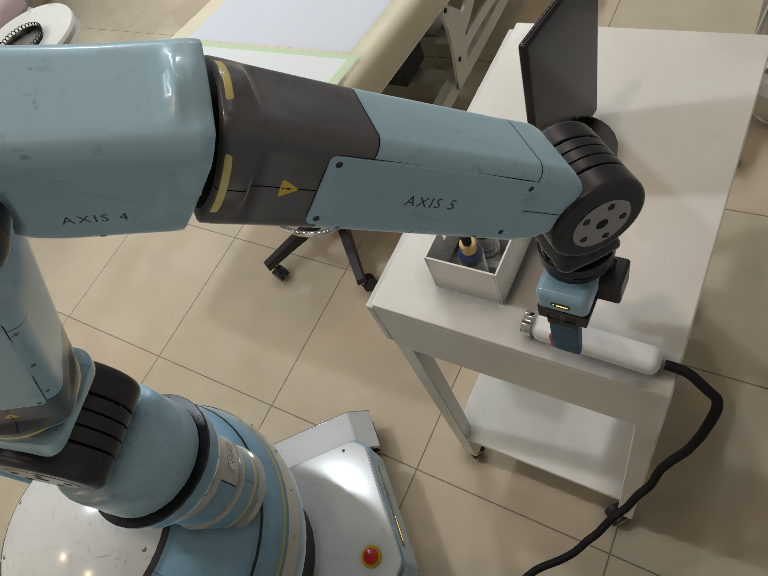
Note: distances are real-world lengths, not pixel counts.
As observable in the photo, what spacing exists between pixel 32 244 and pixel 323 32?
68.47 inches

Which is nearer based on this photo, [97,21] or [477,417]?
[477,417]

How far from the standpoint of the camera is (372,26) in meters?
1.488

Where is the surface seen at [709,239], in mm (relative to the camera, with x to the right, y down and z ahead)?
(411, -61, 747)

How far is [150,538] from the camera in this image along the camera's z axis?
2.934ft

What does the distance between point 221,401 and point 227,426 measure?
0.786 meters

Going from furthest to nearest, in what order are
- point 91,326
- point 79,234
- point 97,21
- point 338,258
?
point 97,21 → point 91,326 → point 338,258 → point 79,234

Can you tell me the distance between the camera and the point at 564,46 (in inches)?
27.97

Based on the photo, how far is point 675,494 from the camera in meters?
1.367

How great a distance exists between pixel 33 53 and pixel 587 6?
0.643 metres

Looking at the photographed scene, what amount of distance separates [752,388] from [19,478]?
65.14 inches

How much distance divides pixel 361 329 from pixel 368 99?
58.95 inches

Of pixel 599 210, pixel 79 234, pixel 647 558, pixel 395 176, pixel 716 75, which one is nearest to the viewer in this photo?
pixel 79 234

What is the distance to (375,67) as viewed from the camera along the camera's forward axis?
1437 millimetres

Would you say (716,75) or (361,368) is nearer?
(716,75)

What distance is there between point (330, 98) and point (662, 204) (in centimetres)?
60.4

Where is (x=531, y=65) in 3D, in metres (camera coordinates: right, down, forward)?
(0.165, -0.249, 0.663)

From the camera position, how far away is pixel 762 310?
1516 mm

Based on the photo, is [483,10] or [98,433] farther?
[483,10]

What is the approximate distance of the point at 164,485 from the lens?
30.11 inches

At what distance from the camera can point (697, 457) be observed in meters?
1.391

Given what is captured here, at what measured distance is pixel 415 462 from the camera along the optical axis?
1.579m

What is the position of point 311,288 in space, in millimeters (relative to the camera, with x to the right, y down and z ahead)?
(-242, 2, 1973)
